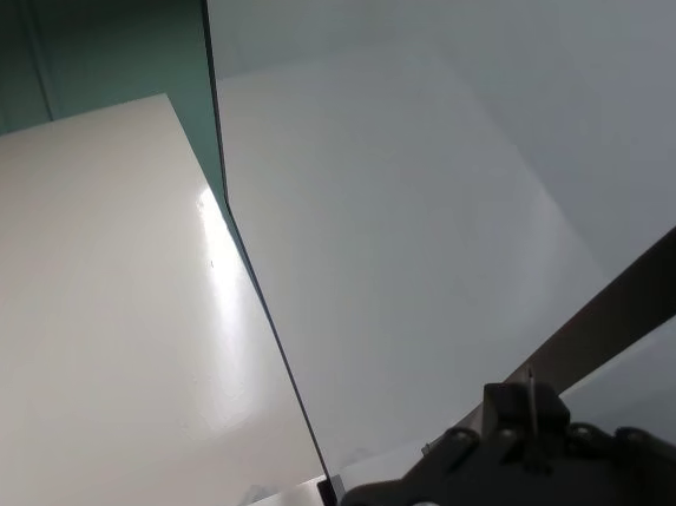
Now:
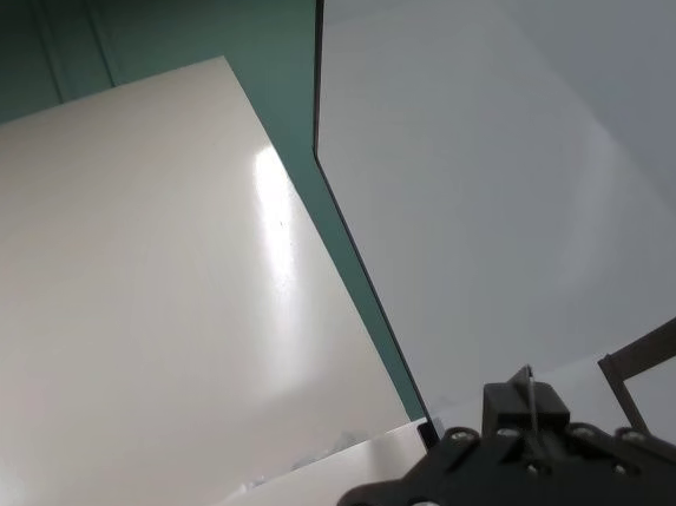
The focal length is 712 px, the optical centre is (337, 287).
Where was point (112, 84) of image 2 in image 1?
[50, 118]
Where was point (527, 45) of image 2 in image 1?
[340, 134]
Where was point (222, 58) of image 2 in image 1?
[163, 95]
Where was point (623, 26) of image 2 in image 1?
[395, 131]
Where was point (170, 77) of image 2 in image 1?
[110, 113]
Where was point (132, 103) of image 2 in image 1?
[69, 138]
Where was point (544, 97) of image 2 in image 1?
[357, 186]
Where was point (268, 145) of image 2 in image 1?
[205, 184]
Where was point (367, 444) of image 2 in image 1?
[279, 496]
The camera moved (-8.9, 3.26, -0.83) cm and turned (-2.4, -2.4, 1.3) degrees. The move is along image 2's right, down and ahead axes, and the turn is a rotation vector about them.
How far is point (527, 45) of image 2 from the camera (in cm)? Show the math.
Match in image 1: (340, 134)
Lens distortion: small
With the camera's turn undone = (340, 134) rotated by (2.4, 2.4, -1.3) degrees = (366, 102)
Parallax in x = 366 - 527 = -161 px
Pixels from centre = 366 - 337 = 29 px
Depth = (focal length * move right - pixels from centre * move ahead) / parallax = (712 * (-8.9) - 29 * (-0.83)) / (-161) = (-6336.8 - (-24.07)) / (-161) = -6312.73 / (-161) = 39.2 cm
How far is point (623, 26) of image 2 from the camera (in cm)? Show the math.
Match in image 1: (395, 131)
Lens distortion: small
With the camera's turn undone = (395, 131) rotated by (2.4, 2.4, -1.3) degrees = (422, 97)
Parallax in x = 422 - 623 = -201 px
Pixels from centre = 422 - 337 = 85 px
Depth = (focal length * move right - pixels from centre * move ahead) / parallax = (712 * (-8.9) - 85 * (-0.83)) / (-201) = (-6336.8 - (-70.55)) / (-201) = -6266.25 / (-201) = 31.2 cm
